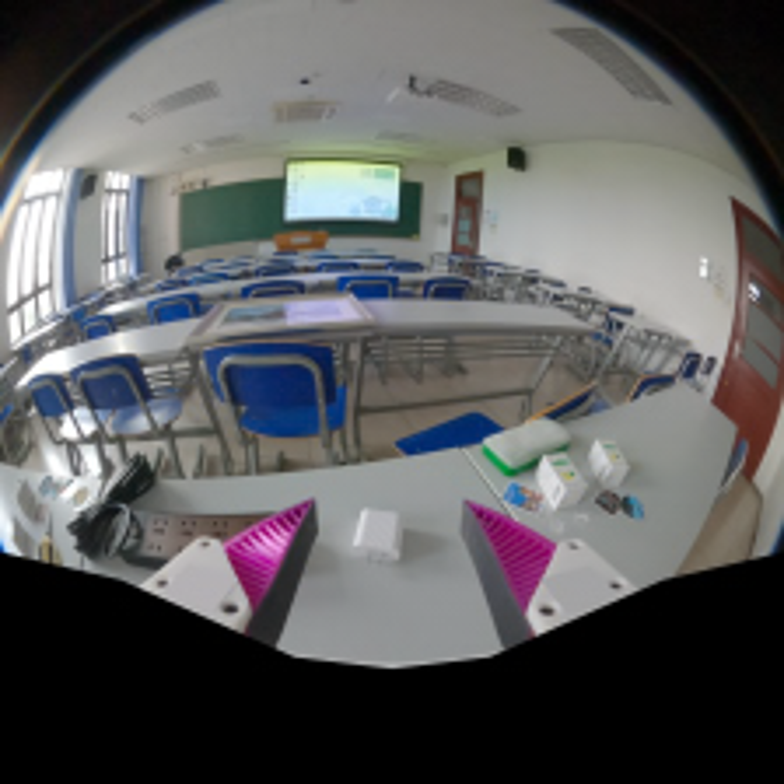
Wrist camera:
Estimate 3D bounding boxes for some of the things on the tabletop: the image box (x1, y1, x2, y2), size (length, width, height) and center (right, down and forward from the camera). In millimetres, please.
- small white box: [354, 508, 402, 560]; [50, 48, 25]; [-15, 158, 311] mm

